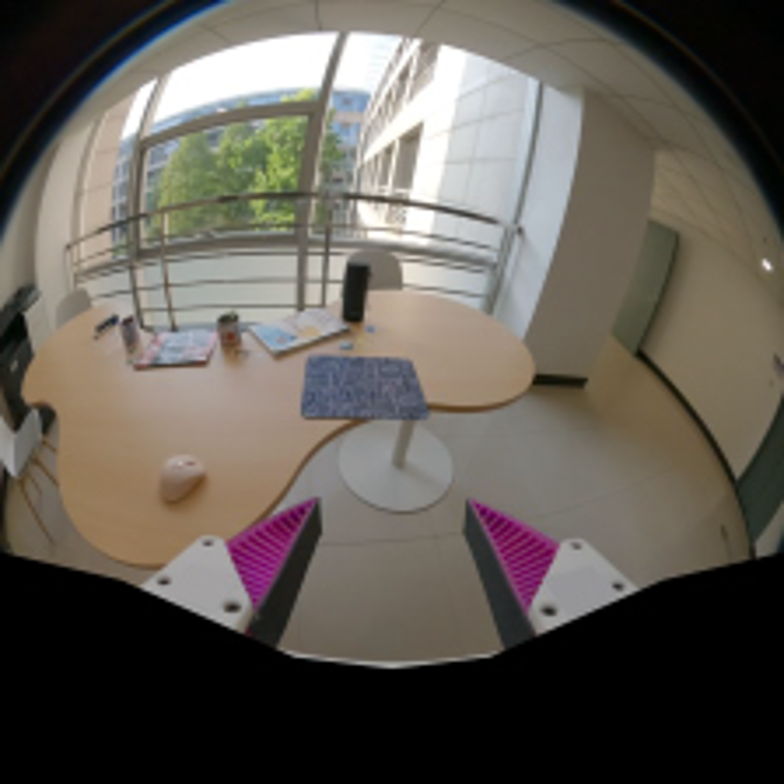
* **nearer the camera, the patterned blue-grey mouse mat or the dark bottle:** The patterned blue-grey mouse mat
* **farther one between the curved wooden table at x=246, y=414 and the small cup:** The small cup
* **range the small cup at x=229, y=334 to the small light-coloured mouse at x=183, y=477:** 50 centimetres
* **the patterned blue-grey mouse mat end-to-end length:** 30 centimetres
